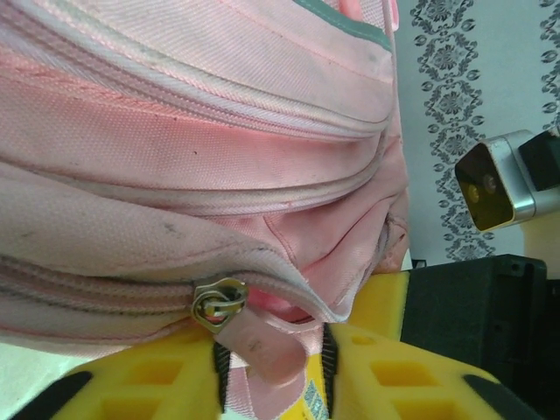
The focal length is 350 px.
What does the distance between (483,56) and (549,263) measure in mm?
375

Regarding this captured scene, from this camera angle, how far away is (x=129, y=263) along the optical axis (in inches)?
2.61

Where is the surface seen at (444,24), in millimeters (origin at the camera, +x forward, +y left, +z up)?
(421, -211, 232)

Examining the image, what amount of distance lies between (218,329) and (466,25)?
19.16 inches

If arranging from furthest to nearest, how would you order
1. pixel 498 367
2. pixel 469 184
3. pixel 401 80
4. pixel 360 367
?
pixel 401 80, pixel 469 184, pixel 498 367, pixel 360 367

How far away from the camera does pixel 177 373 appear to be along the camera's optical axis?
0.066 metres

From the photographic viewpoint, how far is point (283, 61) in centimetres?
11.8

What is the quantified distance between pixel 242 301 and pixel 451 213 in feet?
1.722

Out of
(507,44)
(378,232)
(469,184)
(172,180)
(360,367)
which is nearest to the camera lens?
(360,367)

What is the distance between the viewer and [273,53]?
115 mm

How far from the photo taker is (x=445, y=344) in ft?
0.419

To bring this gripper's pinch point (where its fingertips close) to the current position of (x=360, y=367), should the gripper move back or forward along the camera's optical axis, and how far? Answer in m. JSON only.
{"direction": "back", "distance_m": 0.027}

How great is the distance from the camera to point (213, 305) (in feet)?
0.242

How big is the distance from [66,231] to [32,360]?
0.248 feet

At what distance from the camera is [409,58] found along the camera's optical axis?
1.490 ft

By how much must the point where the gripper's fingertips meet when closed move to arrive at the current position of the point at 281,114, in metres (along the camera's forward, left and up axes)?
(0.019, -0.001, 0.067)

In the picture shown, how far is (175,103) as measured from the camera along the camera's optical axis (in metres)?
0.084

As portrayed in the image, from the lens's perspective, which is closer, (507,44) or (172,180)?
(172,180)

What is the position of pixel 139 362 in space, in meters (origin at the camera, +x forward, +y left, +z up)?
(0.070, 0.028, -0.031)

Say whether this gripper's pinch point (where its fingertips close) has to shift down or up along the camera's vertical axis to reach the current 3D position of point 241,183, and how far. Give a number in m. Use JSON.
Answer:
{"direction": "up", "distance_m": 0.043}

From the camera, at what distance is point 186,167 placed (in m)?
0.092

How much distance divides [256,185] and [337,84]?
0.067 meters

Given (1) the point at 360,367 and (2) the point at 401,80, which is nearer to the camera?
(1) the point at 360,367

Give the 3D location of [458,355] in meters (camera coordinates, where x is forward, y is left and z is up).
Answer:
(0.125, -0.067, -0.052)

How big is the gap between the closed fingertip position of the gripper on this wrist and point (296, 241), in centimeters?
4.9

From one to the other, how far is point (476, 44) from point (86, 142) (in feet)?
1.592

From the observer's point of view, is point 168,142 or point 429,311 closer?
point 168,142
